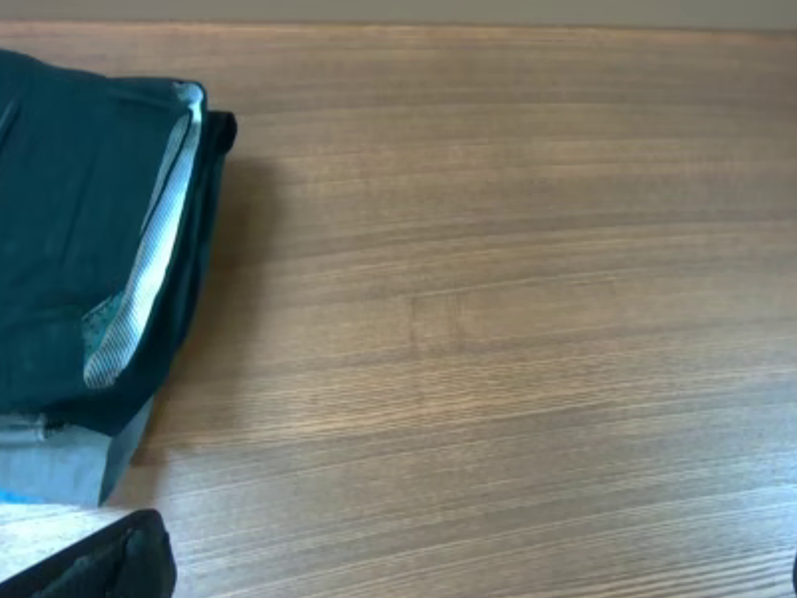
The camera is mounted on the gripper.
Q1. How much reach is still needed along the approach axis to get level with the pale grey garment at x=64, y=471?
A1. It's 8.3 inches.

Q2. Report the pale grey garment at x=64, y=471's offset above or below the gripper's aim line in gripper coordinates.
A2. For the arm to point straight at the pale grey garment at x=64, y=471, its up/down shift in the gripper frame is 6.4 inches down.

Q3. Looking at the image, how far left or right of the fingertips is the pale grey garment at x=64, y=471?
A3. 9.3 inches left to line up with the pale grey garment at x=64, y=471.

